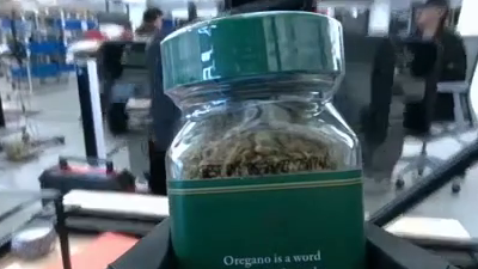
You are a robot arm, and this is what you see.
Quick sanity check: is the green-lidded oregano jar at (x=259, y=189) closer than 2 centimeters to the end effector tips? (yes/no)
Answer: no
